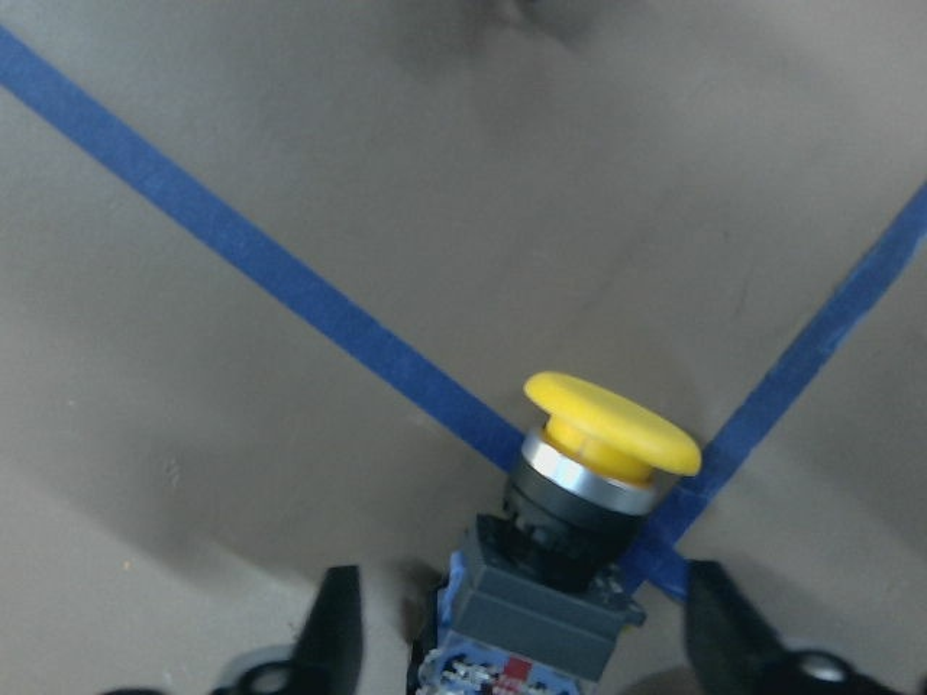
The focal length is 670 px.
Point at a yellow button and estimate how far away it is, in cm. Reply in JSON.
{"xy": [597, 427], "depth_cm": 12.9}
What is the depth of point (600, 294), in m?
0.159
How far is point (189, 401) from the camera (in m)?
0.155
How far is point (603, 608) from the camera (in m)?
0.138
